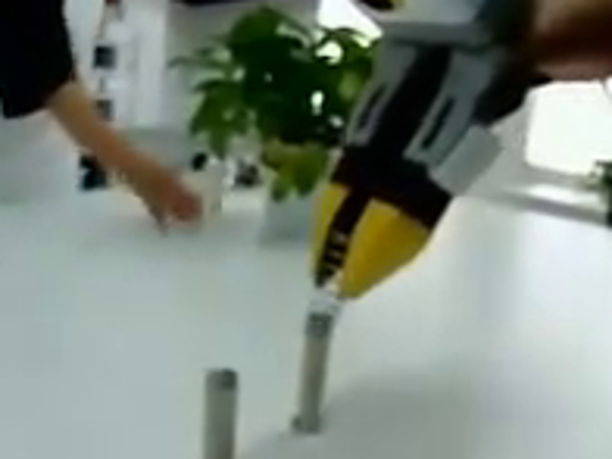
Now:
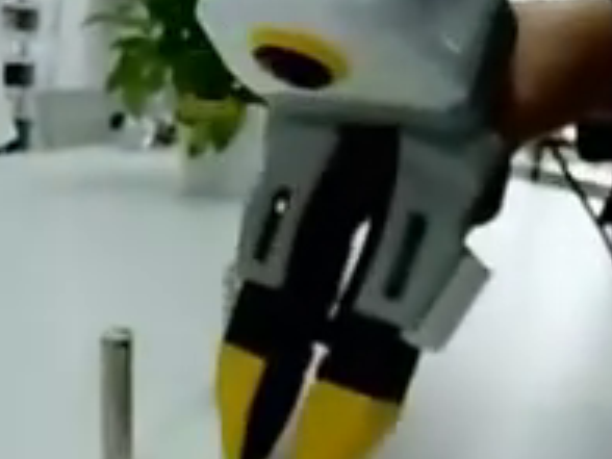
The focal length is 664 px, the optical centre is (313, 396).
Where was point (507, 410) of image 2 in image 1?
[584, 455]
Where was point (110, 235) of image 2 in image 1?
[198, 276]
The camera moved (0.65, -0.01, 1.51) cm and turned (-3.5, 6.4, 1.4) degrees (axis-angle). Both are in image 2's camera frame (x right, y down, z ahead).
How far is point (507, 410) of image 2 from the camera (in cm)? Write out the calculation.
In image 1: (584, 455)
Lens distortion: too large to triangulate
Depth ≈ 33.6 cm
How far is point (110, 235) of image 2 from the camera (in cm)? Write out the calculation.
In image 1: (198, 276)
Lens distortion: too large to triangulate
Depth ≈ 61.4 cm
